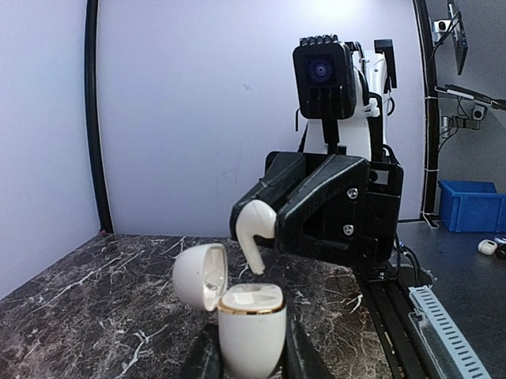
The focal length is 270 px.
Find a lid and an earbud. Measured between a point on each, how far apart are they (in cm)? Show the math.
Lid: at (199, 272), depth ≈ 7.8 cm
Earbud: at (257, 216), depth ≈ 10.9 cm
Difference across the image ≈ 2.3 cm
Depth difference = 10.9 - 7.8 = 3.1 cm
Total distance = √(difference across the image² + depth difference²) = √(2.3² + 3.1²) = 3.9 cm
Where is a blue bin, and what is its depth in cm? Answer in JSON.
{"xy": [471, 205], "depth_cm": 53.5}
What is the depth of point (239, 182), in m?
0.754
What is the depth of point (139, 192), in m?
0.809
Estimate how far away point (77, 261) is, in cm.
57.1
